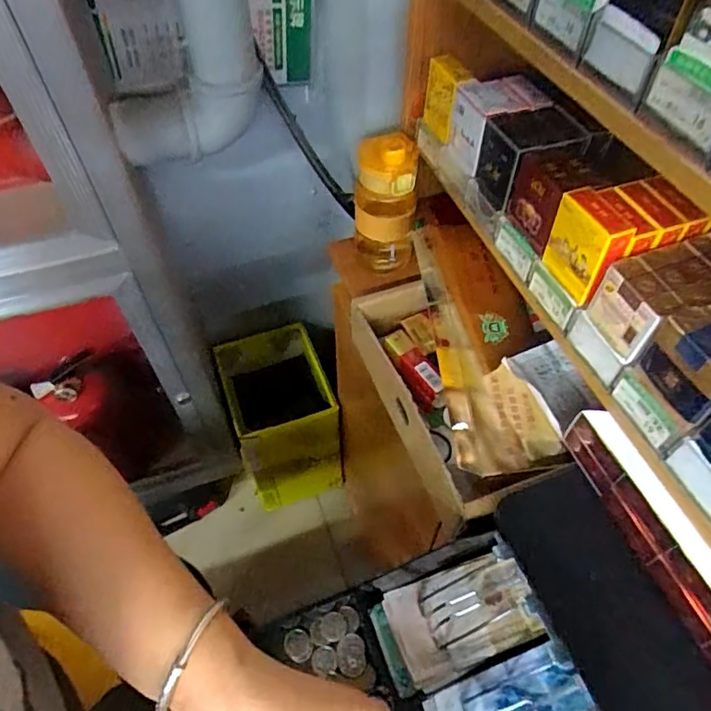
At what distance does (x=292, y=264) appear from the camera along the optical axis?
1.088m

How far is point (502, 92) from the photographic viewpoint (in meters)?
0.510

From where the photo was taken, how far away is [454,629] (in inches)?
17.33

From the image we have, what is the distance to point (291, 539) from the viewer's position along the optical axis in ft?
4.464

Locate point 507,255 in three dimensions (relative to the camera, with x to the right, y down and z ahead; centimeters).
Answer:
(14.1, -9.3, 49.4)

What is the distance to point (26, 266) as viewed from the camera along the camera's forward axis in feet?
2.049

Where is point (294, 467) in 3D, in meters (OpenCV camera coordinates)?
(-0.142, 0.263, 1.241)

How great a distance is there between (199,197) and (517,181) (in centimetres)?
63.8

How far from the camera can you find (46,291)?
65.1 cm

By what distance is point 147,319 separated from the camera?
0.748 m

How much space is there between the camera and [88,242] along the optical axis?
2.031ft

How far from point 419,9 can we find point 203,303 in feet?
2.356

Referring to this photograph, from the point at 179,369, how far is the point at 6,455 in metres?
0.567

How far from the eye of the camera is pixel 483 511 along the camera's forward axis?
46.3cm

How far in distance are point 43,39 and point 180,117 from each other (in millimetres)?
209

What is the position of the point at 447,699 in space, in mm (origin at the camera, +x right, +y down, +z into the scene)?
(72, 267, 414)

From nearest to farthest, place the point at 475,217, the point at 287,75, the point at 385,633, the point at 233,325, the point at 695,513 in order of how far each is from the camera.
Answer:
the point at 695,513
the point at 385,633
the point at 475,217
the point at 287,75
the point at 233,325

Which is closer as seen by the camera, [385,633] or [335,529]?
[385,633]

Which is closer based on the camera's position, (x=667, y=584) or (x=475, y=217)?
(x=667, y=584)

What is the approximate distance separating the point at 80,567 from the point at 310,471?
40.67 inches

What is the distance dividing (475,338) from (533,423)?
13.7 centimetres

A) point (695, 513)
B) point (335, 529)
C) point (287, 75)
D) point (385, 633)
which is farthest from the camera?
point (335, 529)

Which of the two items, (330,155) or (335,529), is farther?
(335,529)
